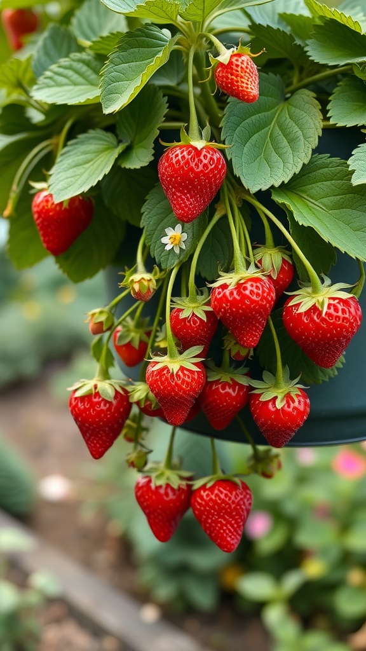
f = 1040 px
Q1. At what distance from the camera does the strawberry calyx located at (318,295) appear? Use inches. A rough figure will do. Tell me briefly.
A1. The camera is separated from the strawberry calyx located at (318,295) by 19 inches.

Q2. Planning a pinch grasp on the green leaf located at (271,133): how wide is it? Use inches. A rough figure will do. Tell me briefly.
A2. The real-world width of the green leaf located at (271,133) is close to 2 inches.

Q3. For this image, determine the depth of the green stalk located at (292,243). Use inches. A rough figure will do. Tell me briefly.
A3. Along the camera's viewing axis, the green stalk located at (292,243) is 19 inches out.

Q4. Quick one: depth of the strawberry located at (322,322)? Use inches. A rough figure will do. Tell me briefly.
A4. From where the picture was taken, the strawberry located at (322,322) is about 19 inches away.

